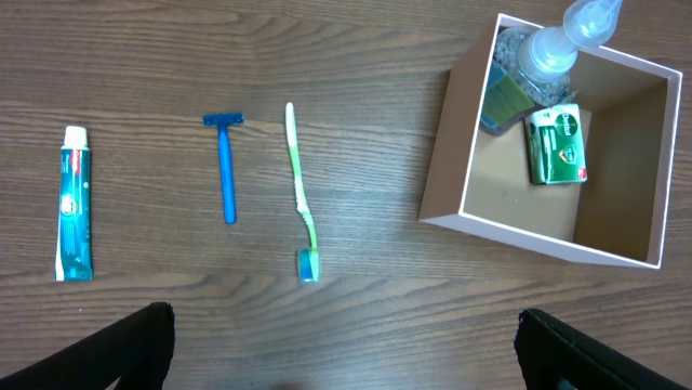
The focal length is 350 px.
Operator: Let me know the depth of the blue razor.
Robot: 14.3 inches
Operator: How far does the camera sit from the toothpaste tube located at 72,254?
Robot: 12.9 inches
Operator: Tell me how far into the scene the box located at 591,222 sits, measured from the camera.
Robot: 15.0 inches
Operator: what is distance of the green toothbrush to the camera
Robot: 13.9 inches
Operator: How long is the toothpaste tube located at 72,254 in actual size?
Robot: 5.8 inches
